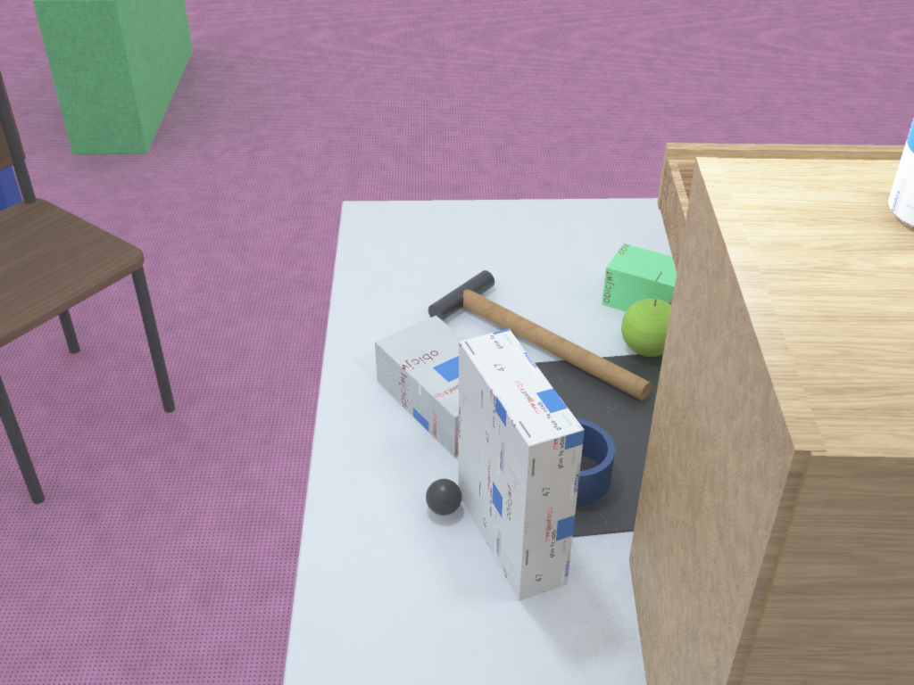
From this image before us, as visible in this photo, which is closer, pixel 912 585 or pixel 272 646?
pixel 912 585

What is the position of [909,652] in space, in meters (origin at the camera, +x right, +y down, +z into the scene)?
(0.281, 0.192, 0.633)

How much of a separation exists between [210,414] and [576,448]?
175.9 centimetres

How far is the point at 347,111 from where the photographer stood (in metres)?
3.827

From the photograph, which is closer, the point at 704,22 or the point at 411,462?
the point at 411,462

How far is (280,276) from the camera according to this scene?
9.802ft

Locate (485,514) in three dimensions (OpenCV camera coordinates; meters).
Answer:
(0.029, 0.180, 1.068)

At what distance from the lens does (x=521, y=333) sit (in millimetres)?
1345

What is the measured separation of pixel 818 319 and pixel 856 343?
0.028 meters

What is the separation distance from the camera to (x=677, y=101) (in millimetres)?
3905

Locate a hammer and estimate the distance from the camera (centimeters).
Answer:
(535, 334), 133.2 centimeters

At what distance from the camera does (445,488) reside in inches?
43.27

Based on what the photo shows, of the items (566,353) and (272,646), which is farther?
(272,646)

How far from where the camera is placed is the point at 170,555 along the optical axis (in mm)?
2181

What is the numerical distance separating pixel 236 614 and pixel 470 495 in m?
1.132

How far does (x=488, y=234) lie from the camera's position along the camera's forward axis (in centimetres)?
156.5

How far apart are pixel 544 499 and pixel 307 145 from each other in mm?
2865

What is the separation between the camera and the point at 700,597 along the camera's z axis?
0.742 metres
